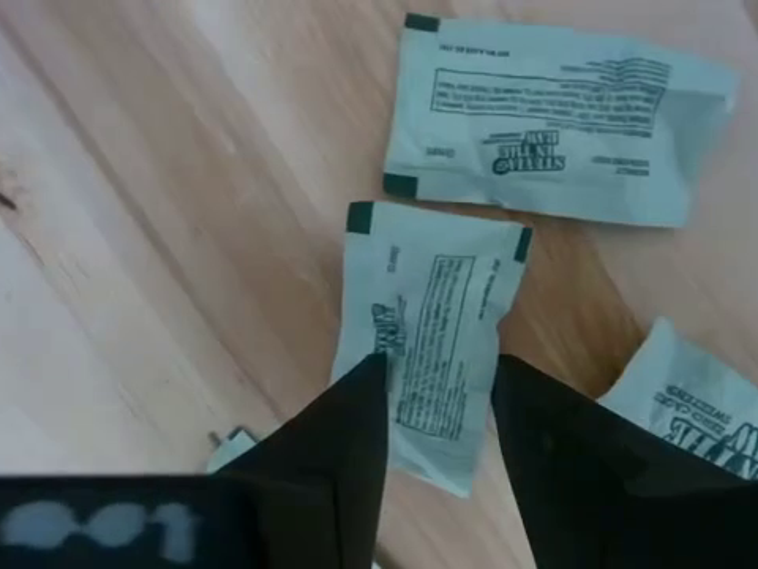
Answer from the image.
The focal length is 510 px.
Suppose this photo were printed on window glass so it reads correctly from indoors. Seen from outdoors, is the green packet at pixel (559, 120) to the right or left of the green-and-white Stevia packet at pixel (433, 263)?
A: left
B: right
A
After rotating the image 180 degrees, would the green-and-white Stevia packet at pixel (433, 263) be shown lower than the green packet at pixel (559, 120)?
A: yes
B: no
B
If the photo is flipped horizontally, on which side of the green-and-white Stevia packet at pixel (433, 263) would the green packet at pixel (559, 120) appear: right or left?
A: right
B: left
B
